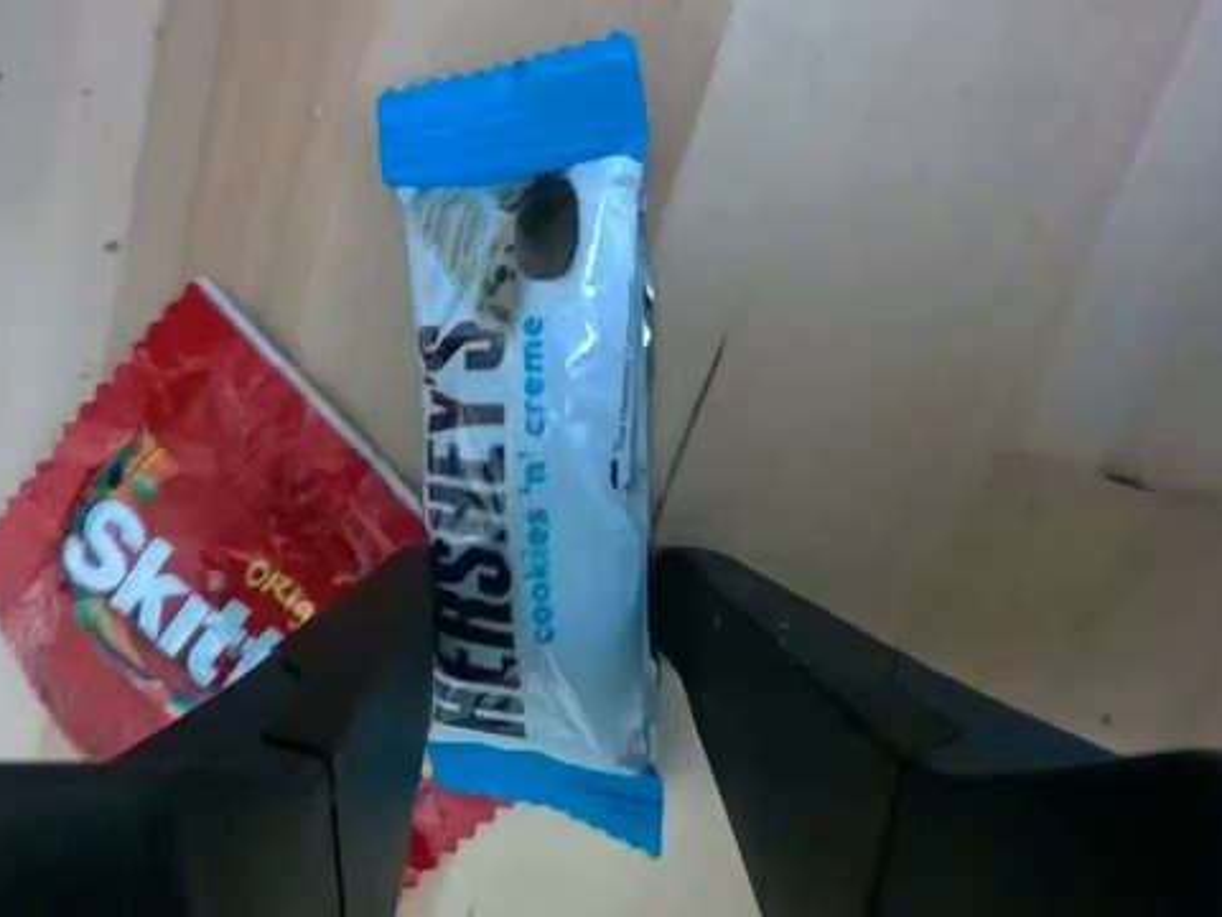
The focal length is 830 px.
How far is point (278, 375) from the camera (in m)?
0.11
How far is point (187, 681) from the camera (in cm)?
11.6
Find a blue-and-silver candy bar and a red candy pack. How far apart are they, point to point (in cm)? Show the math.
Blue-and-silver candy bar: at (530, 485), depth ≈ 9.5 cm
Red candy pack: at (202, 640), depth ≈ 11.5 cm
Offset across the image ≈ 5.0 cm
Depth offset = 11.5 - 9.5 = 2.0 cm
Distance = sqrt(offset across the image^2 + depth offset^2) = sqrt(5.0^2 + 2.0^2) = 5.4 cm
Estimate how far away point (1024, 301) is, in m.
0.09
